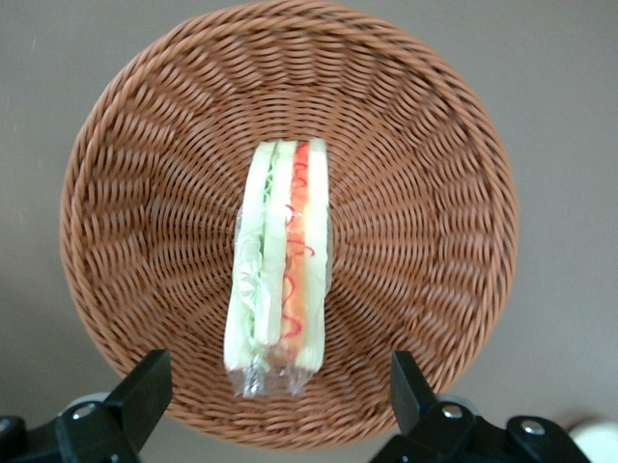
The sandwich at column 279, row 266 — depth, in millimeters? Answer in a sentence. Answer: From the viewpoint of this photo, the sandwich at column 279, row 266 is 185 millimetres away.
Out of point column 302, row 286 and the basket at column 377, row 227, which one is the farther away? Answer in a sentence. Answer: Comparing how far point column 302, row 286 and the basket at column 377, row 227 are from the camera, the farther is the basket at column 377, row 227.
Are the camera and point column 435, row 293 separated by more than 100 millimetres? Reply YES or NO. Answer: YES.
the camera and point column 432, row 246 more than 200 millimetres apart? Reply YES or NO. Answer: YES.
